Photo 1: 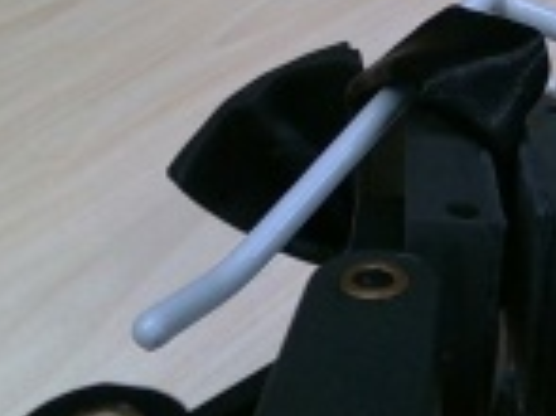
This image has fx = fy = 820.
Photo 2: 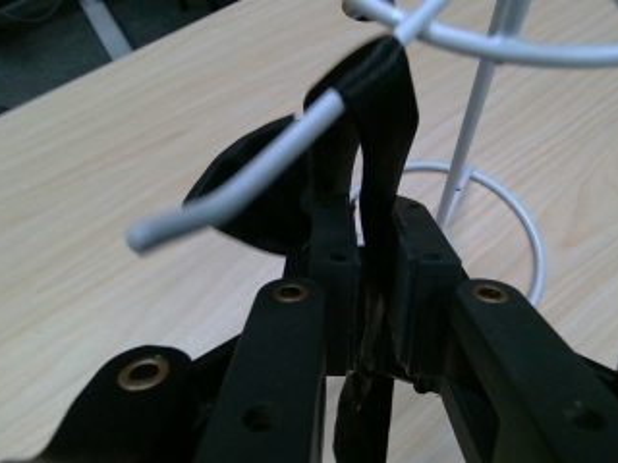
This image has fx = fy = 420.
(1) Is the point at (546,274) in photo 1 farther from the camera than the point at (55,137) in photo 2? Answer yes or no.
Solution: no
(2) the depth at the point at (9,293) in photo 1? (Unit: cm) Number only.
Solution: 31.6
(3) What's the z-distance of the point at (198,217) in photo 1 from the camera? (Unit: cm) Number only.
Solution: 31.8
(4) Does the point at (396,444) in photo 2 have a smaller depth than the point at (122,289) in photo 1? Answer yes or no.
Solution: yes
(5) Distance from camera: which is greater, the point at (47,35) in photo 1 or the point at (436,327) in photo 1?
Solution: point at (47,35) in photo 1
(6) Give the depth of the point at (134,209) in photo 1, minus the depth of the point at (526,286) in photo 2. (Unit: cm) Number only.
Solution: 7.3
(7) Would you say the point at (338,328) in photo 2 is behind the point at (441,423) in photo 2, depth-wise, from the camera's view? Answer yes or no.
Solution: no
